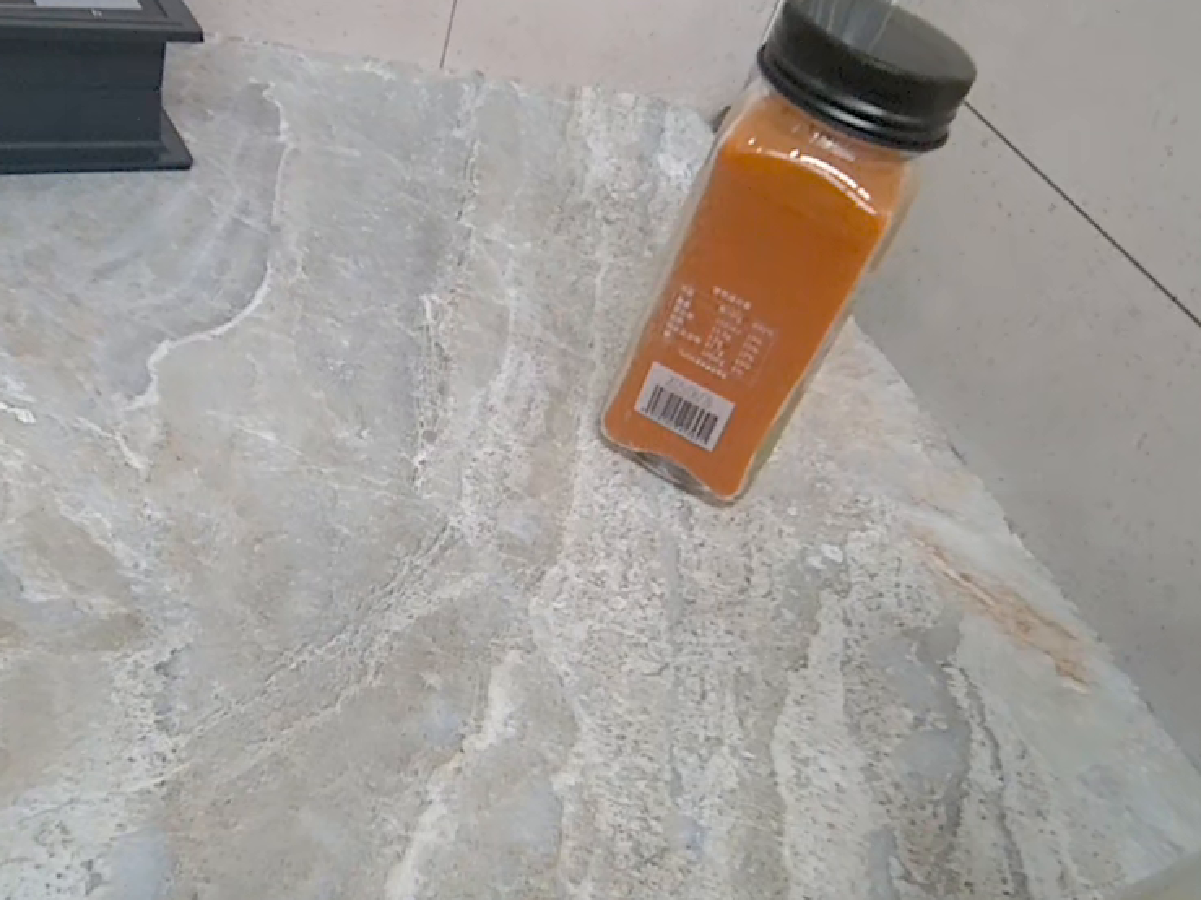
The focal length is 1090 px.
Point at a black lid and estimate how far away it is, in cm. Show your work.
Position in the image: (849, 59)
Edge pixels: (775, 24), (956, 109)
Size in the image = √((956 − 775)² + (109 − 24)²) = 200 px
Actual size ≈ 4.1 cm
Distance from the camera = focal length × actual size / size in the image = 1090 × 4.1 / 200 = 22.3 cm
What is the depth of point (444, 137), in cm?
38.8
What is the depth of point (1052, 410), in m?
0.384
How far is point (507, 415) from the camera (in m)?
0.294
